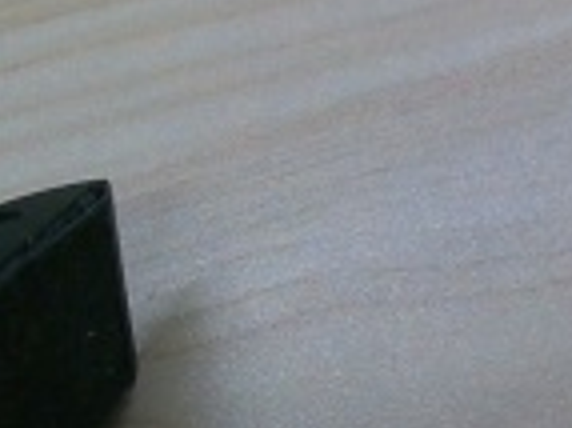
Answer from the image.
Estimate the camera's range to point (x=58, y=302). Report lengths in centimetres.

It's about 8.5 centimetres away.

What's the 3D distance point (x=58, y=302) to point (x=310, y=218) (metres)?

It comes to 0.056 metres.

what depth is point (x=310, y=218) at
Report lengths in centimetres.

The camera is 13.5 centimetres from point (x=310, y=218).

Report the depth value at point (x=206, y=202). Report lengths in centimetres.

About 13.9 centimetres.

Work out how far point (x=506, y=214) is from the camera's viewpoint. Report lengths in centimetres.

Somewhere near 13.0 centimetres.

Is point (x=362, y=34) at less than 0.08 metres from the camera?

no

